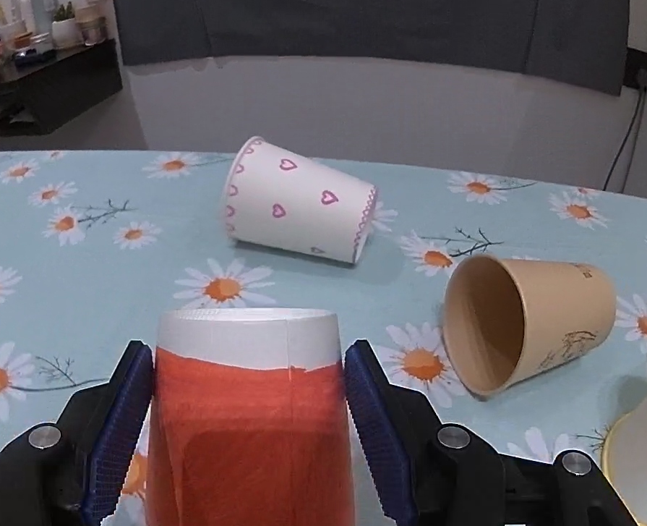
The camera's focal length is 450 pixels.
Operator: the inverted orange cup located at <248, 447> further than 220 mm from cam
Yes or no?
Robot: No
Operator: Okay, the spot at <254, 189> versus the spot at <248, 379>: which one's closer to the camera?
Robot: The spot at <248, 379>
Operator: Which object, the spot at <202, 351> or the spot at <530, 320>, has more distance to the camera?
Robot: The spot at <530, 320>
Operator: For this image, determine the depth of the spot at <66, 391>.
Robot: About 204 mm
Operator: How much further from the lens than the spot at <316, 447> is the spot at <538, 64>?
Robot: About 678 mm
